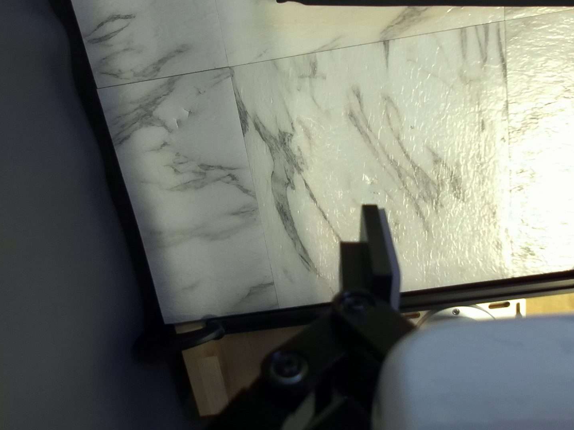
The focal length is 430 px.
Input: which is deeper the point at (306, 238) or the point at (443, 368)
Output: point at (306, 238)
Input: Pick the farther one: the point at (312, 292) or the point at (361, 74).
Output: point at (312, 292)
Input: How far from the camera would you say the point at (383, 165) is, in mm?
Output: 508
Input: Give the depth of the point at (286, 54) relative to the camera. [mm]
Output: 486
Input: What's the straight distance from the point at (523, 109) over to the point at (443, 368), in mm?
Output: 497
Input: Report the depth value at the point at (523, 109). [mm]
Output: 473
